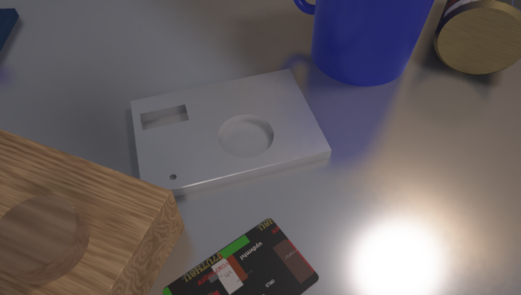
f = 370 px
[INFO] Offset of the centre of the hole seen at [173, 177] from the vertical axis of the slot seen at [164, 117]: 0.061m
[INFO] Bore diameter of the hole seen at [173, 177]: 0.005m
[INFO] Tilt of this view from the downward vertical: 37°
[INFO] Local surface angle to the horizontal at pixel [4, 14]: 0°
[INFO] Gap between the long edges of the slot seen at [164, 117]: 0.019m
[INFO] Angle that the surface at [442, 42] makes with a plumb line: 0°
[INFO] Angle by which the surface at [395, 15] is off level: 89°
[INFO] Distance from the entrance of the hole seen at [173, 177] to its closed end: 0.003m
